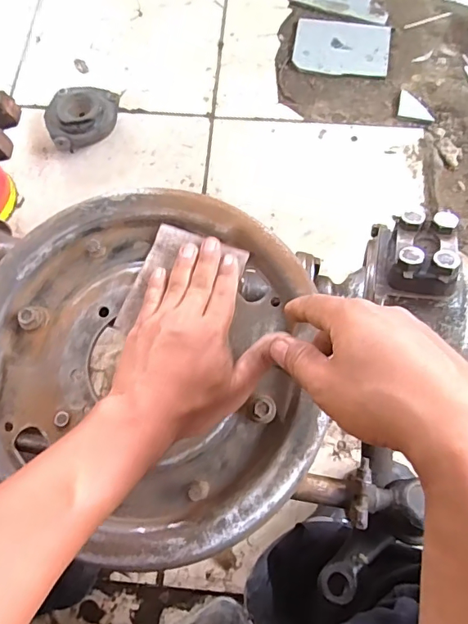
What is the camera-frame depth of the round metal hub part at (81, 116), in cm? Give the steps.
Opposite edges: (43, 118), (117, 118)
Real size parallel to the image plane ~ 13.7 cm
Size in pixels = 117 - 43 = 74 px
Focal length ~ 470 px
Distance = focal length * real size / size in pixels = 470 * 13.7 / 74 = 87.0 cm
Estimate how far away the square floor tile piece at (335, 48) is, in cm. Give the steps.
Opposite edges: (293, 44), (389, 54)
Real size parallel to the image plane ~ 19.2 cm
Size in pixels = sqrt((389 - 293)**2 + (54 - 44)**2) = 97 px
Distance = focal length * real size / size in pixels = 470 * 19.2 / 97 = 93.0 cm
